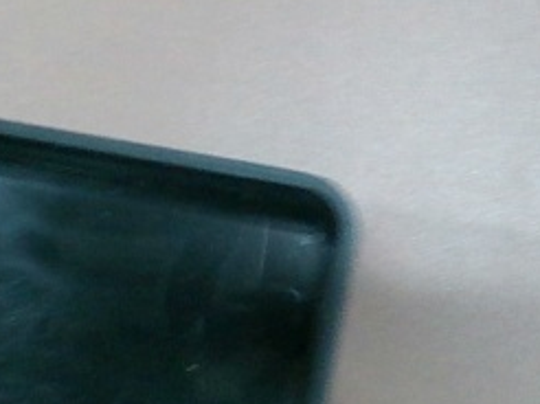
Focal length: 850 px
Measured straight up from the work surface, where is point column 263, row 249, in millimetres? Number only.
0
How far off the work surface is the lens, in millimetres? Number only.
312
